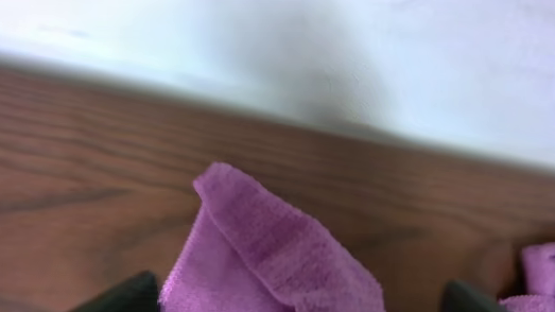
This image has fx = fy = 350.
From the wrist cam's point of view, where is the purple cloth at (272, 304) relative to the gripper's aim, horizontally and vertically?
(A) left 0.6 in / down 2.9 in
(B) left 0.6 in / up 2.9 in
A

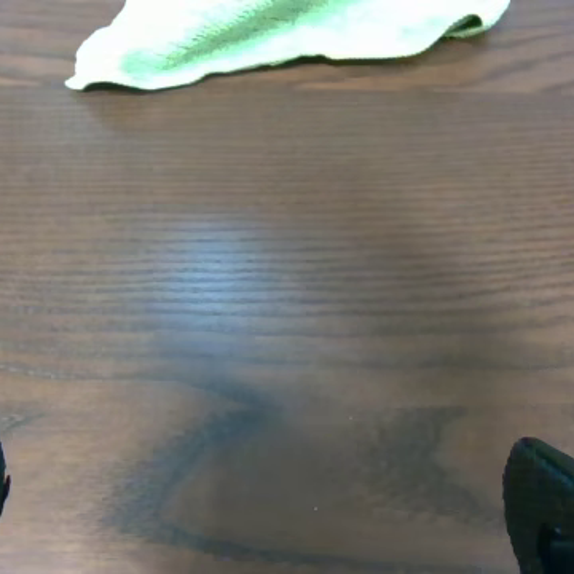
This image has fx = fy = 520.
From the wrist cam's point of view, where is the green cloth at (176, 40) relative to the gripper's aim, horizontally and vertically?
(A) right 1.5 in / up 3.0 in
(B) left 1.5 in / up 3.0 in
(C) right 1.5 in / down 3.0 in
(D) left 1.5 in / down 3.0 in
B

